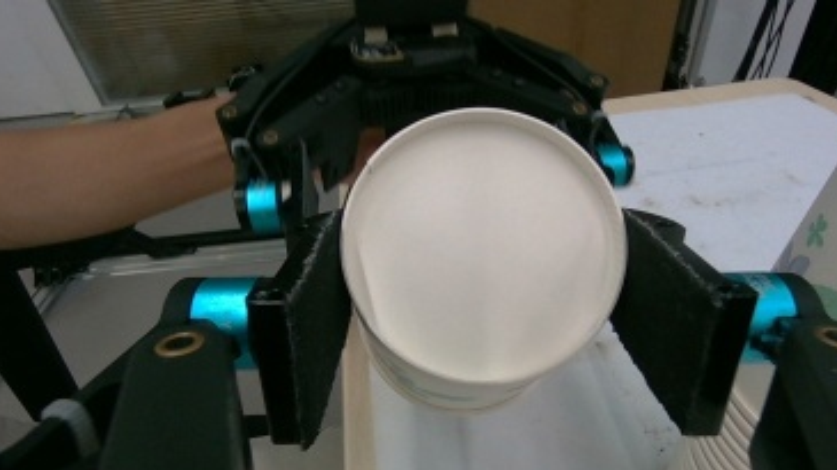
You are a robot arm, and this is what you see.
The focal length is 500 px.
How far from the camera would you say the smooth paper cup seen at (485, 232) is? 9.8 cm
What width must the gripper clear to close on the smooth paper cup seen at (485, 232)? 5.4 cm
